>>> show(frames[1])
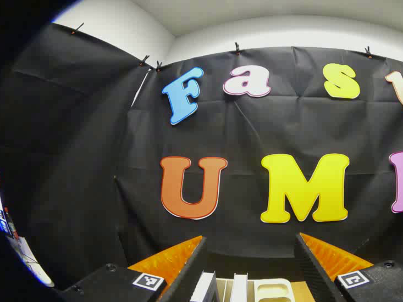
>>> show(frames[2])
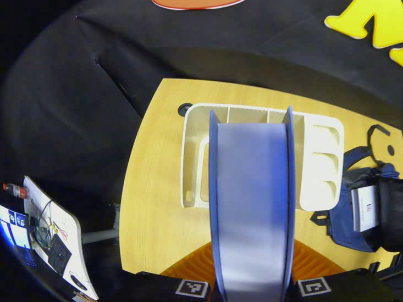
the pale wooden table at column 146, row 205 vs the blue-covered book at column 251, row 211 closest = blue-covered book
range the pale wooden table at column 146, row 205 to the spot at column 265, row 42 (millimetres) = 572
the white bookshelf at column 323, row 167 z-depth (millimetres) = 291
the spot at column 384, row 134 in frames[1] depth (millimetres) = 374
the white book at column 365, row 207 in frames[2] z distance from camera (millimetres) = 315
